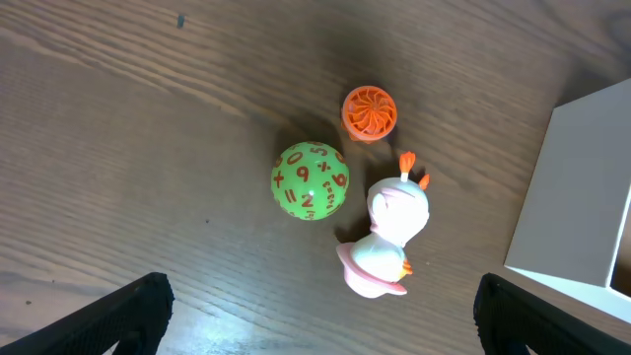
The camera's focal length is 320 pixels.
**If the photo is rotated 90 degrees clockwise, which ends up farther left: the green ball-like toy located at x=310, y=172 or the small orange round toy located at x=369, y=108?**
The green ball-like toy

**Sideways bump of the small orange round toy located at x=369, y=108 with the gripper: leading edge is right or left, camera view?**
Right

**If the photo is cropped starting at the upper edge, would the green ball-like toy located at x=310, y=172 be removed before the small orange round toy located at x=369, y=108?**
No

